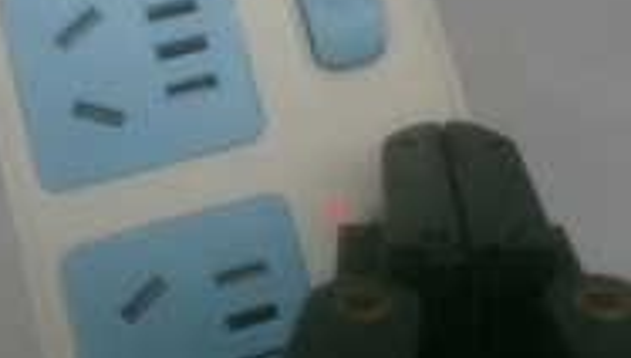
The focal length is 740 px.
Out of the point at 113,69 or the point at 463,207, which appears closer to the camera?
the point at 463,207

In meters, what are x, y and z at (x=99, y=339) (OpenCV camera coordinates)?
(-0.030, 0.022, 0.107)

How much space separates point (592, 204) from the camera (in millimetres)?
141

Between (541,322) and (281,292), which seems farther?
(281,292)

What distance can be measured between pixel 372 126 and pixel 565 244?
0.133 feet

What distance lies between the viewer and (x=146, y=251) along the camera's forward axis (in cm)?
10.9

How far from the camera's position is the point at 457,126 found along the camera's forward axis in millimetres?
110

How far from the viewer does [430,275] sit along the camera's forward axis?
76 millimetres

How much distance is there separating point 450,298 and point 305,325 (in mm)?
17

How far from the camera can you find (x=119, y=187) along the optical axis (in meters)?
0.110

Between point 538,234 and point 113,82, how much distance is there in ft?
0.219

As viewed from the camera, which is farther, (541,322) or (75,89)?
(75,89)

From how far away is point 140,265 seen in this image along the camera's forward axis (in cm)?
10.8

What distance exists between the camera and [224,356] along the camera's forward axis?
107 mm

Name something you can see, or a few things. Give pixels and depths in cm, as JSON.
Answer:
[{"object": "power strip", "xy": [119, 69], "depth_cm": 11.1}, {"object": "small red light", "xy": [335, 207], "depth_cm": 11.0}]

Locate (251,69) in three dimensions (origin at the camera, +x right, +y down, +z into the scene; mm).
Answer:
(-10, -17, 112)

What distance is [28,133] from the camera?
11.0cm

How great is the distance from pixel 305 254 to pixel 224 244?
0.012 metres
